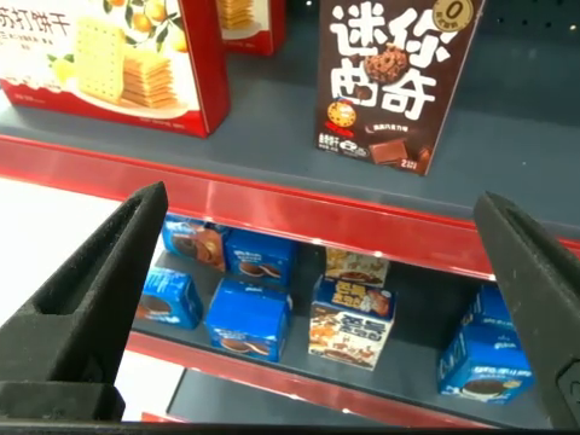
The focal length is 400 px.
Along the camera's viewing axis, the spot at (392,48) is 23cm out.
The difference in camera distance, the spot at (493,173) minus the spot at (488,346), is -19cm.
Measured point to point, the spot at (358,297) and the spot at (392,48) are 33cm apart.
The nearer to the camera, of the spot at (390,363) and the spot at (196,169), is the spot at (196,169).
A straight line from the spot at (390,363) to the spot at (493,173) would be 38cm long.
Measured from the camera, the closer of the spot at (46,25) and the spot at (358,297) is the spot at (46,25).
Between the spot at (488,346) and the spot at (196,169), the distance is 41cm.
